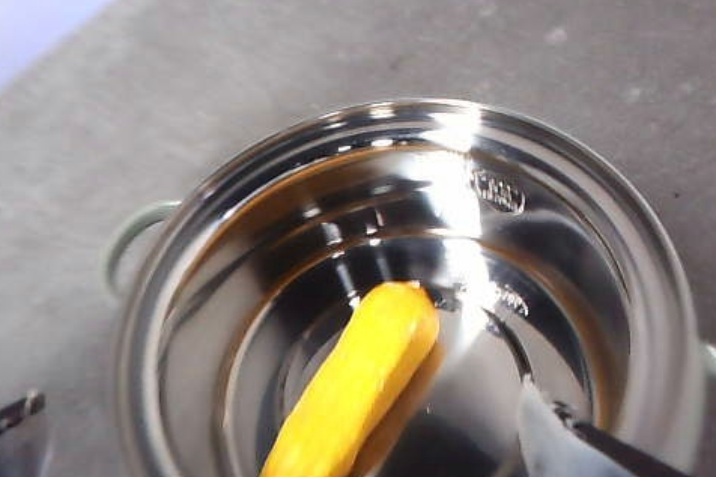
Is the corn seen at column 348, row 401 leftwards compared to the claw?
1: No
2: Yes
1
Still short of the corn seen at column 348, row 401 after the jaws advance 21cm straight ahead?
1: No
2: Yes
1
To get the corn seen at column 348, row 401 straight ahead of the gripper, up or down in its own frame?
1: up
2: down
2
